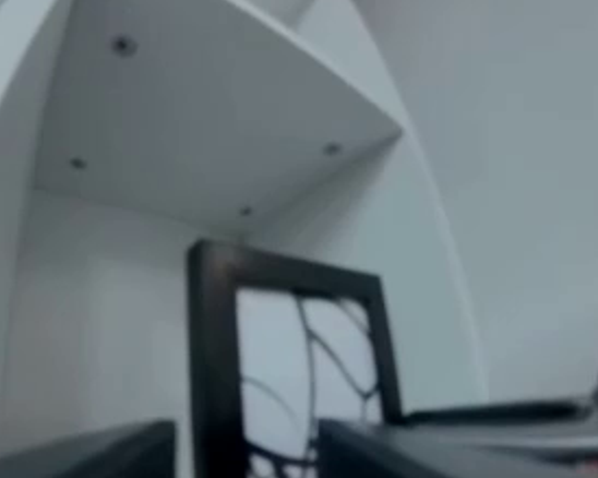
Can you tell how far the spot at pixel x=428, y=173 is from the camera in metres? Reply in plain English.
Looking through the camera, the spot at pixel x=428, y=173 is about 0.289 m away.
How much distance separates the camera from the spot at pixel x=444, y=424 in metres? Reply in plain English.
In camera coordinates, the spot at pixel x=444, y=424 has a depth of 0.138 m.
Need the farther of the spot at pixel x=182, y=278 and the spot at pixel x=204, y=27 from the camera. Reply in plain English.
Looking at the spot at pixel x=182, y=278 and the spot at pixel x=204, y=27, the one further back is the spot at pixel x=182, y=278.
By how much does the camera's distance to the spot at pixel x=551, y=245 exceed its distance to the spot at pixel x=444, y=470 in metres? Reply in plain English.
Depth-wise, the spot at pixel x=551, y=245 exceeds the spot at pixel x=444, y=470 by 0.450 m.
